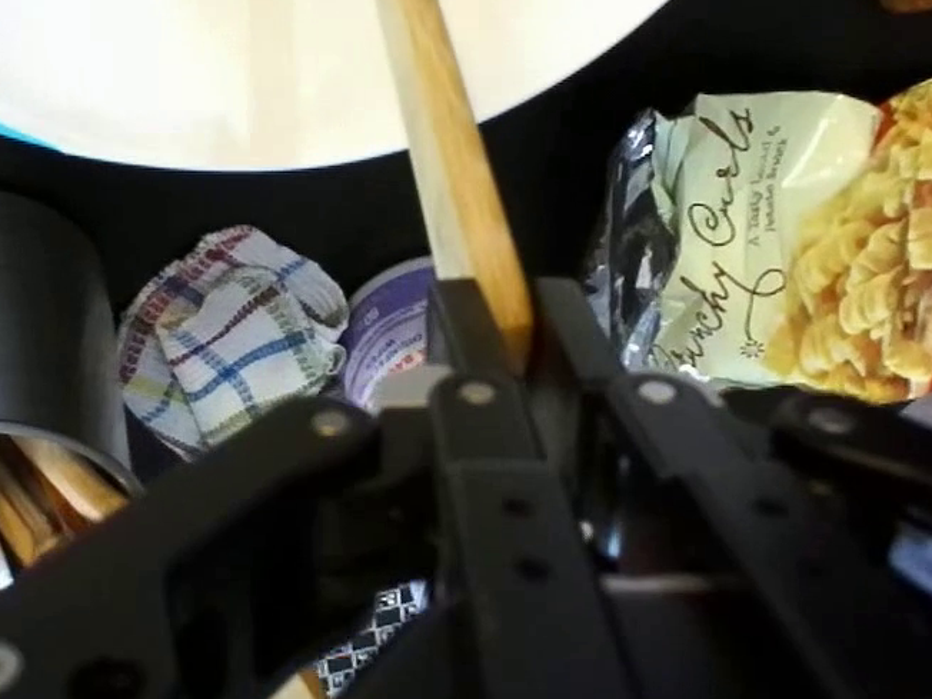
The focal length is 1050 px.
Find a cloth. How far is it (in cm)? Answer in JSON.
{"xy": [233, 320], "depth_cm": 55.9}
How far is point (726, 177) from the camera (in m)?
0.53
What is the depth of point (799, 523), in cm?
9.8
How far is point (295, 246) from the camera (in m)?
0.55
